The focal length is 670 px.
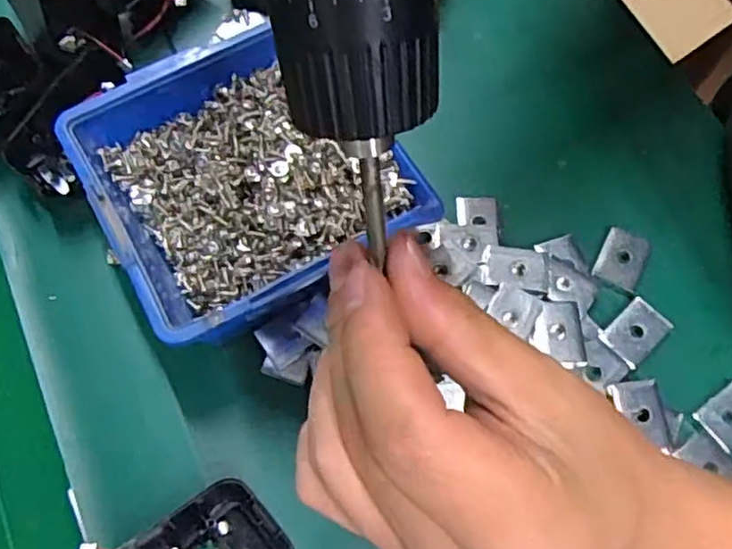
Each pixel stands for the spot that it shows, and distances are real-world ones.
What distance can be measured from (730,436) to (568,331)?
0.256 feet

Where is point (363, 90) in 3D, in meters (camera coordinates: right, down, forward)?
(0.000, -0.036, 0.132)

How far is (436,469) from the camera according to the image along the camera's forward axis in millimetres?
138

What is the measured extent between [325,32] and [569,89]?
25.8 centimetres

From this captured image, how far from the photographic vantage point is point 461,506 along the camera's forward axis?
140mm

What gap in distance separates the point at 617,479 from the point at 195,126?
0.22 metres

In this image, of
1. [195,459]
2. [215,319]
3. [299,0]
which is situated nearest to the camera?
[299,0]

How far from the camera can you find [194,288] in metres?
0.28

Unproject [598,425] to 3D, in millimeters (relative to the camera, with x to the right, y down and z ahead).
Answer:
(62, 40, 180)

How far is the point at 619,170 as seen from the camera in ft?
1.08

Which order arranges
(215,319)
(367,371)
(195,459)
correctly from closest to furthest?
(367,371), (215,319), (195,459)

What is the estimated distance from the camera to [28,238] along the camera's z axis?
306 mm

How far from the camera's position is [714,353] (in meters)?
0.30

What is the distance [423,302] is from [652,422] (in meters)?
0.16

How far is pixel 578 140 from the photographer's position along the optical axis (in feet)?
1.11

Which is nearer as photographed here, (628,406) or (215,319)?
(215,319)

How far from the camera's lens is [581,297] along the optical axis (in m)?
0.29

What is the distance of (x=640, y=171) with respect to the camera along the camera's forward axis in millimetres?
329

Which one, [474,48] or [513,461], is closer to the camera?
[513,461]

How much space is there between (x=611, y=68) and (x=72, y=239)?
0.28 m

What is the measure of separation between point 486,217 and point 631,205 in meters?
0.07

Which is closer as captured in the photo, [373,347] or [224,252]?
[373,347]

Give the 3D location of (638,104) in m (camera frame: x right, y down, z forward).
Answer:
(0.139, -0.086, 0.346)
